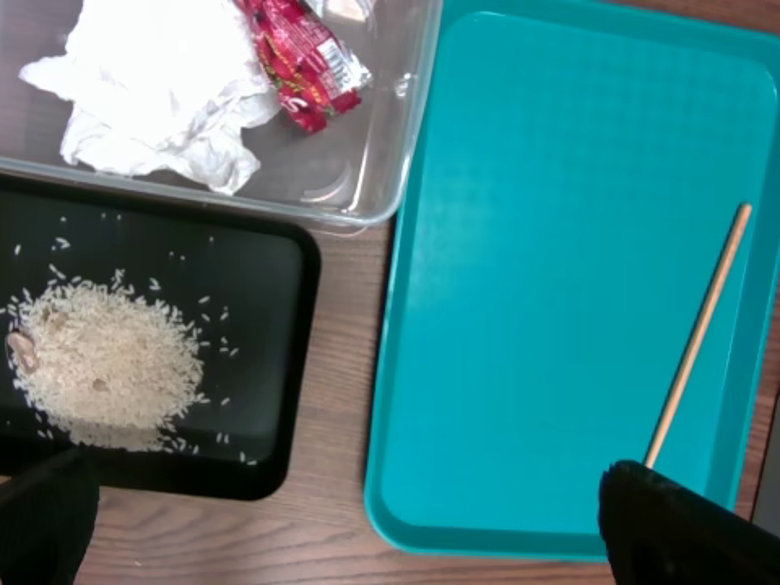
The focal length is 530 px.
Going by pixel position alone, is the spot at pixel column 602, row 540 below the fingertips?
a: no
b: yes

b

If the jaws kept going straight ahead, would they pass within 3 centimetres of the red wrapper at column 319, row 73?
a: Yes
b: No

b

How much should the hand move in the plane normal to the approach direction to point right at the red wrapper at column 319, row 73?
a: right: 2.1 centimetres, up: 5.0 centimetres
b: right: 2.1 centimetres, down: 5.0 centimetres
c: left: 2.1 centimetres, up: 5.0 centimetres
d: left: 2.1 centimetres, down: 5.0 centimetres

c

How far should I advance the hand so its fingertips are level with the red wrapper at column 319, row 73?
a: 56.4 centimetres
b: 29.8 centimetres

b

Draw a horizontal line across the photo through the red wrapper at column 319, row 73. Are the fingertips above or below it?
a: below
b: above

a

